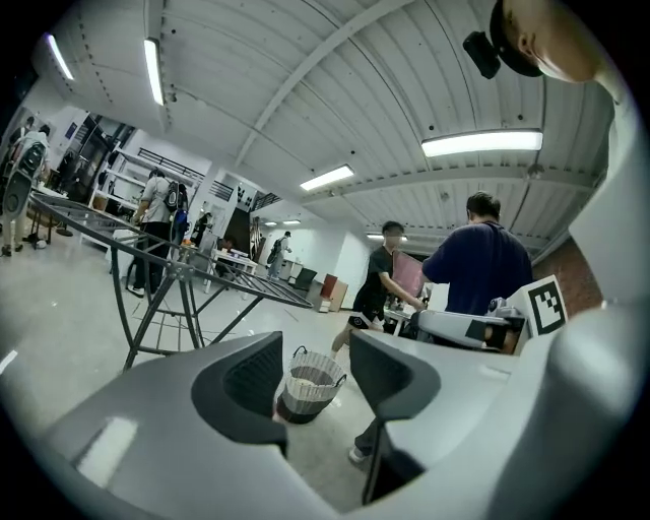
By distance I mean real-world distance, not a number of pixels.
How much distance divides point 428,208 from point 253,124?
11.924 feet

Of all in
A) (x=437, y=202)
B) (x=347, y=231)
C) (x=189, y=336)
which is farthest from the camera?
(x=347, y=231)

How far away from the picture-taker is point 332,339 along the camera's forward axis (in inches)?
92.15

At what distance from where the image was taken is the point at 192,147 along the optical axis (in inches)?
93.94

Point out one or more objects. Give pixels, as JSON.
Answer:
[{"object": "basket", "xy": [311, 384]}]

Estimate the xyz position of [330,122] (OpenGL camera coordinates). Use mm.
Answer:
(154, 1780, -1643)

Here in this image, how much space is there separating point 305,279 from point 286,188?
256.9cm

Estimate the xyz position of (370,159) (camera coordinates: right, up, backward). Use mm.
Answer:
(805, 1523, -2113)

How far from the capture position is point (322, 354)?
3.571 ft

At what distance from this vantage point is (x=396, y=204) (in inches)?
122.16

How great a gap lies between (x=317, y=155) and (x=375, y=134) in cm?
111.1

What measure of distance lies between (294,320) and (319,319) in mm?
724

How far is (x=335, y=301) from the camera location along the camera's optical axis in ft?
14.147

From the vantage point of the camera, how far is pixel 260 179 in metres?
3.527

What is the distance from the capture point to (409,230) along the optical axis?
12.557 feet

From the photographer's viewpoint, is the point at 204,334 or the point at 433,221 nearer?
the point at 204,334

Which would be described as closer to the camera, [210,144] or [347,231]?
[210,144]

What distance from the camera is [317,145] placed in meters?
2.156
